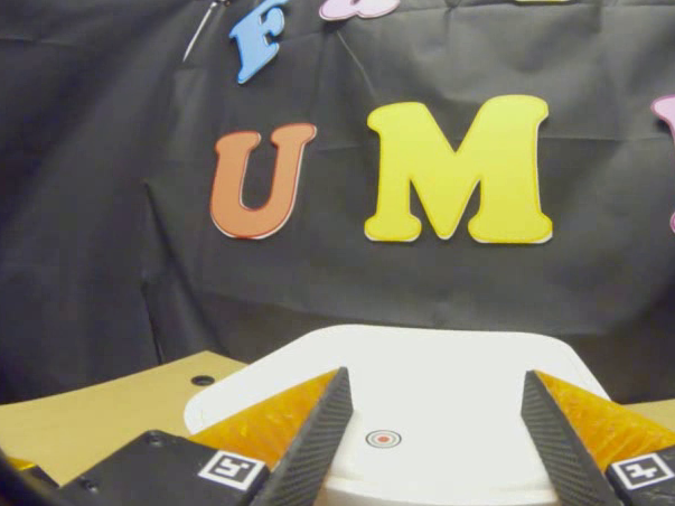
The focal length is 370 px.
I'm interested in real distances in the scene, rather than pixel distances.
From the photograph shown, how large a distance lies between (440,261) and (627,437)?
577 millimetres

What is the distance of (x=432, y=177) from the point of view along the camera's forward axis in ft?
2.05

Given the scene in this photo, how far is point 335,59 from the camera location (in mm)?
739

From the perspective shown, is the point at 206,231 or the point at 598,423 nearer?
the point at 598,423

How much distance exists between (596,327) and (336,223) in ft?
1.79

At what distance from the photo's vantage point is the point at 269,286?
2.691 feet

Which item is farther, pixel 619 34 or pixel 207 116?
pixel 207 116

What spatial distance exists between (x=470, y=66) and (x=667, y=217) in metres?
0.49

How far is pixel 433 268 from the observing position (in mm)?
638

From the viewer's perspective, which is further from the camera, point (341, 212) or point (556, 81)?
point (341, 212)

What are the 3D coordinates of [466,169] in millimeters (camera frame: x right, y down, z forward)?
(225, -170, 592)

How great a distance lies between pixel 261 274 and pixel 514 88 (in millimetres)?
702

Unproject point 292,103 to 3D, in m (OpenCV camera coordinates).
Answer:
(-0.129, -0.401, 0.799)

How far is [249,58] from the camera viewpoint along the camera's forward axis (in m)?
0.90

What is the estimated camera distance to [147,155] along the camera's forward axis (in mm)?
981

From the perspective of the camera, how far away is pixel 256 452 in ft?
0.29

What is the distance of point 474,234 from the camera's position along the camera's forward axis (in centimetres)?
59.5
